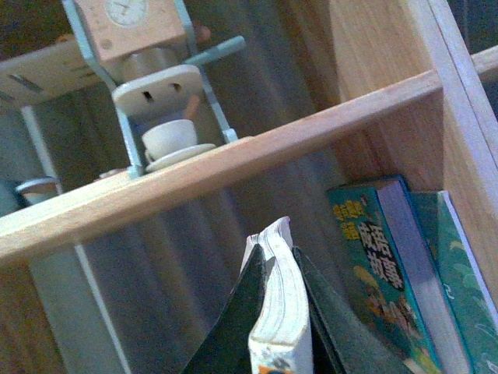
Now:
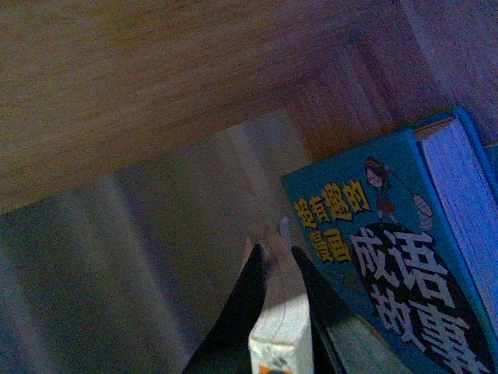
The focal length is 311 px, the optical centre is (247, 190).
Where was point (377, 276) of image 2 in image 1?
[369, 246]
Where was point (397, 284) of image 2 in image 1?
[375, 249]
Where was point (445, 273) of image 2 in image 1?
[387, 242]
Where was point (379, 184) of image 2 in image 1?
[365, 204]
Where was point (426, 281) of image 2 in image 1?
[383, 247]
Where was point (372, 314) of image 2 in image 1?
[368, 267]
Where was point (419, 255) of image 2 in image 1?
[380, 236]
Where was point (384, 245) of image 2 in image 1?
[369, 231]
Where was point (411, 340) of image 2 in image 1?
[383, 277]
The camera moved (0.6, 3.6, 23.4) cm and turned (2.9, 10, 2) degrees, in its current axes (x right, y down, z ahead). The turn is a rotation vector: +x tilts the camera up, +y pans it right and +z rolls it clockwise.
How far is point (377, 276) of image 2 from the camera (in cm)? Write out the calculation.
In image 1: (369, 246)
Lens distortion: small
Corrected for the turn = (369, 246) rotated by (-2.9, -10, -2) degrees = (313, 256)
Parallax in x = 313 - 377 = -64 px
Pixels from centre = 313 - 247 = 66 px
Depth = (focal length · move right - pixels from centre · move ahead) / parallax = (311 · 0.6 - 66 · 23.4) / (-64) = (186.6 - 1544.4) / (-64) = -1357.8 / (-64) = 21.2 cm
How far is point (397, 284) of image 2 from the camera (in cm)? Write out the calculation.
In image 1: (375, 249)
Lens distortion: small
Corrected for the turn = (375, 249) rotated by (-2.9, -10, -2) degrees = (318, 258)
Parallax in x = 318 - 397 = -79 px
Pixels from centre = 318 - 247 = 71 px
Depth = (focal length · move right - pixels from centre · move ahead) / parallax = (311 · 0.6 - 71 · 23.4) / (-79) = (186.6 - 1661.4) / (-79) = -1474.8 / (-79) = 18.7 cm
